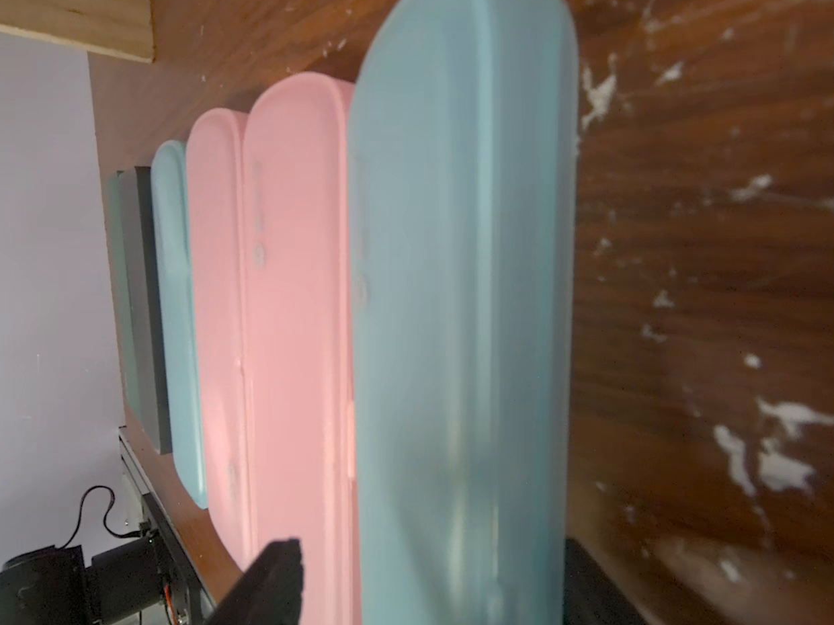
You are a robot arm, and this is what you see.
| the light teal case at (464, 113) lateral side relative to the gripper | right |
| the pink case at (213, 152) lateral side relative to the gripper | left |
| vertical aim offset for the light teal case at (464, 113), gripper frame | 81 millimeters up |
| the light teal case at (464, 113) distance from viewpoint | 86 millimeters |
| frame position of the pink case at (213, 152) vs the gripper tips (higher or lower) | higher |
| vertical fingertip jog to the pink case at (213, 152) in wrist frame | 55 millimeters up |
